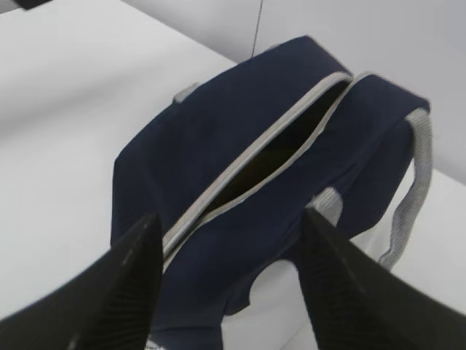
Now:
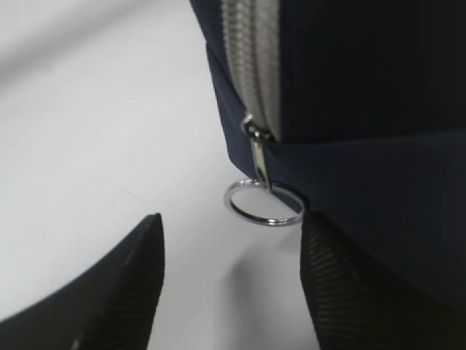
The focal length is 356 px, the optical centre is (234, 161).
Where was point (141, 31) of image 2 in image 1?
[55, 144]
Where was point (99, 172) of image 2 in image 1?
[17, 280]
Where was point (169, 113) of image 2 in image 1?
[75, 234]
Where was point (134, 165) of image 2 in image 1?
[46, 277]
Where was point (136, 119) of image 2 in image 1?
[48, 235]
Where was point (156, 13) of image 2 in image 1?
[69, 127]
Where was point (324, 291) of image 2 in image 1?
on the gripper
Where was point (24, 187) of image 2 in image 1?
out of view
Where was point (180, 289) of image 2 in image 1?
out of view
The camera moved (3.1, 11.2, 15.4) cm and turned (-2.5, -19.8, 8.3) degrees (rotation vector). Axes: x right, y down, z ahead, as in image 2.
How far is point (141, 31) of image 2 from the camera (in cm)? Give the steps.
In image 1: (55, 144)
Lens distortion: small
With the camera's turn undone = (55, 144) rotated by (2.5, 19.8, -8.3) degrees = (189, 146)
Disparity in y = 146 - 31 = 115 px
Pixels from centre = 146 - 161 = -15 px
Depth = (focal length * move down - pixels from centre * move ahead) / disparity = (356 * 11.2 - (-15) * 15.4) / 115 = (3987.2 - (-231)) / 115 = 4218.2 / 115 = 36.7 cm
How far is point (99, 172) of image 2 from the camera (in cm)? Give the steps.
In image 1: (17, 280)
Lens distortion: small
With the camera's turn undone = (17, 280) rotated by (2.5, 19.8, -8.3) degrees = (177, 267)
Disparity in y = 267 - 172 = 95 px
Pixels from centre = 267 - 161 = 106 px
Depth = (focal length * move down - pixels from centre * move ahead) / disparity = (356 * 11.2 - 106 * 15.4) / 95 = (3987.2 - 1632.4) / 95 = 2354.8 / 95 = 24.8 cm
